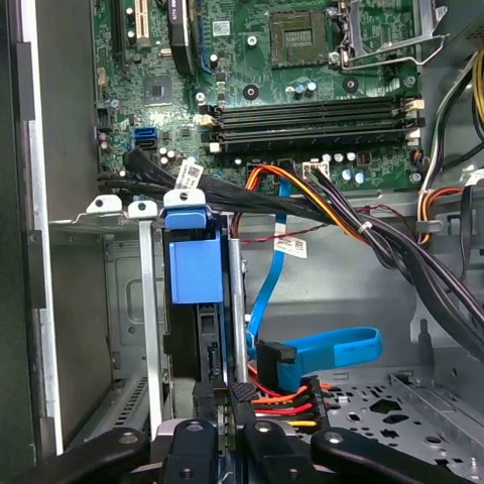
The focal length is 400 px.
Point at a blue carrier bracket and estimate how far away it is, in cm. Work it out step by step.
Location: (284, 362)
Edge pixels: (257, 369), (382, 350)
Apparent span = √((382 - 257)² + (369 - 350)²) = 126 px
Actual span ≈ 6.0 cm
Distance from the camera = focal length × actual span / apparent span = 400 × 6.0 / 126 = 19.0 cm
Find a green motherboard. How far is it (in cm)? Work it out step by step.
Location: (264, 50)
Edge pixels: (97, 95), (417, 95)
Apparent span = 417 - 97 = 320 px
Actual span ≈ 24.0 cm
Distance from the camera = focal length × actual span / apparent span = 400 × 24.0 / 320 = 30.0 cm
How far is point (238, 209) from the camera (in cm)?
24.9
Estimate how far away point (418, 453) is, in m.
0.210
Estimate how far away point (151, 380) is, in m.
0.174
